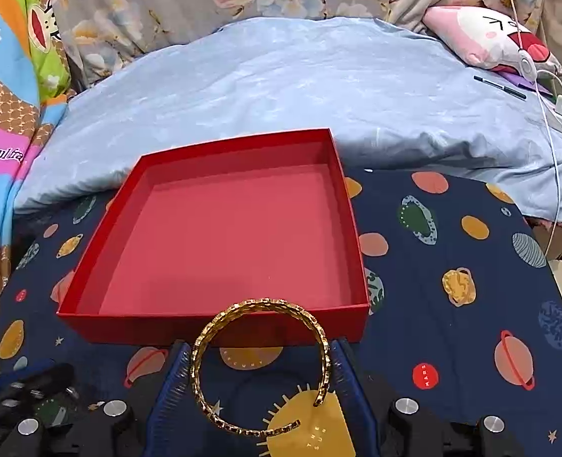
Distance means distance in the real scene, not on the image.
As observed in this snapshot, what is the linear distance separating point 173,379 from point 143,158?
1.139ft

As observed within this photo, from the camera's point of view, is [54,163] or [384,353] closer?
[384,353]

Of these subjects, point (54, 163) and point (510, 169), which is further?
point (54, 163)

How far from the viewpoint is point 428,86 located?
1.660ft

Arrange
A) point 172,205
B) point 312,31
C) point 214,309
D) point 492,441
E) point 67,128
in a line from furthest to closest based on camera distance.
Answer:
point 312,31 → point 67,128 → point 172,205 → point 214,309 → point 492,441

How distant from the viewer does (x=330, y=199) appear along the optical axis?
0.331 metres

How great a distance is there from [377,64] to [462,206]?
1.521 ft

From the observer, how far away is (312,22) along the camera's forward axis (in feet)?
2.884

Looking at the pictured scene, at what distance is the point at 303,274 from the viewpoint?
0.262m

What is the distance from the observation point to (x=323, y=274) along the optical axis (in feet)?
0.854

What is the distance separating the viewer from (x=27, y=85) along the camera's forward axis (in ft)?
1.787

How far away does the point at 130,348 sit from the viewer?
0.225 metres

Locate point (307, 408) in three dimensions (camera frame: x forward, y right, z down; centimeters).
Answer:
(18.0, 1.9, 11.7)

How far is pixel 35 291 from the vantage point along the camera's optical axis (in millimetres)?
290

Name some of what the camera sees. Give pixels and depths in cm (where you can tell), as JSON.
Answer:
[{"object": "pale blue quilt", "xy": [309, 82], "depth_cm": 52.9}, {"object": "red box", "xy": [158, 327], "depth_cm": 19.8}, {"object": "gold bangle", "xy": [265, 307]}]

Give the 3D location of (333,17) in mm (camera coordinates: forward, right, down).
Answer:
(908, 194, -749)

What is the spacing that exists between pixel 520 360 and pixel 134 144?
21.16 inches

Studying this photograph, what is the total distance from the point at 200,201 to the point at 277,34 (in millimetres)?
769
